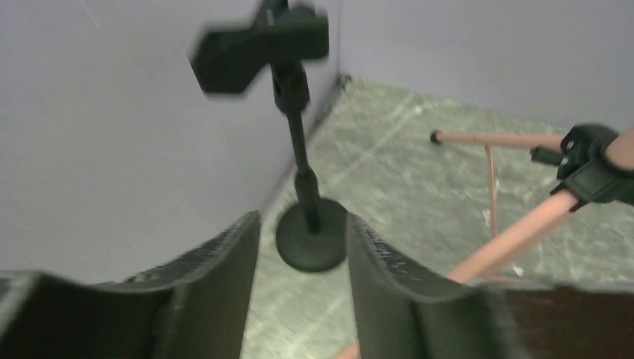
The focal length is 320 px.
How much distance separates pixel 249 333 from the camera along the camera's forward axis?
38.4cm

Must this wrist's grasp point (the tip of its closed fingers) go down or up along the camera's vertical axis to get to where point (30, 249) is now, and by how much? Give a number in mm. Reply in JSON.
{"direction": "down", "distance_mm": 23}

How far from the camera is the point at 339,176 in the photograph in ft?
1.625

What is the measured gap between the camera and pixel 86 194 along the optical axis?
21.3 cm

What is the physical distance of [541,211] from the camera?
0.206 metres

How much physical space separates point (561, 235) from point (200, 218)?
1.496 ft

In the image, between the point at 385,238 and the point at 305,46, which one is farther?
the point at 385,238

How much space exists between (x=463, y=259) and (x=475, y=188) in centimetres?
11.4

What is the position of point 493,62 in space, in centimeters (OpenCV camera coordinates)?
(27.5, -18.5, 49.8)

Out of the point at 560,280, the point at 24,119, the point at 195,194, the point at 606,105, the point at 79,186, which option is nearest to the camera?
the point at 24,119

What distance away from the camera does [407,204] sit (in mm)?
461

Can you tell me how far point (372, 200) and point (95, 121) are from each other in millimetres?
352

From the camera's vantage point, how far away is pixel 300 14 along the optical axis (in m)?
0.188

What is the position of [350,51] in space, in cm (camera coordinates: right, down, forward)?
(6.2, -23.7, 58.9)

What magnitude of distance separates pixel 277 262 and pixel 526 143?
0.311 meters

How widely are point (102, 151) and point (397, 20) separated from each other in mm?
470

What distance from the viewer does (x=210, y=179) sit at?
13.33 inches

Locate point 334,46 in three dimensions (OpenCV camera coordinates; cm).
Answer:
(3.2, -23.7, 56.7)

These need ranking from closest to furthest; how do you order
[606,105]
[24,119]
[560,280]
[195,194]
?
[24,119], [195,194], [560,280], [606,105]

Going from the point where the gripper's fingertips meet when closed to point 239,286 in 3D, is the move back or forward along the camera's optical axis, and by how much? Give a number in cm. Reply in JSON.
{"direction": "back", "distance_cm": 4.0}

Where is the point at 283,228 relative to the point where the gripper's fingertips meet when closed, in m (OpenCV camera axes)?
(-0.039, 0.047, 0.296)

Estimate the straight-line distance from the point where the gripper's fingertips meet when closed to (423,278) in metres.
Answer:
0.080

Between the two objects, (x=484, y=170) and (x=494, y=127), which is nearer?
(x=484, y=170)

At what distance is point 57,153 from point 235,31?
12.7 cm

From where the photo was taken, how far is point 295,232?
43.7 cm

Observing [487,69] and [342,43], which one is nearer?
[487,69]

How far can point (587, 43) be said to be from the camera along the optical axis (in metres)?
0.421
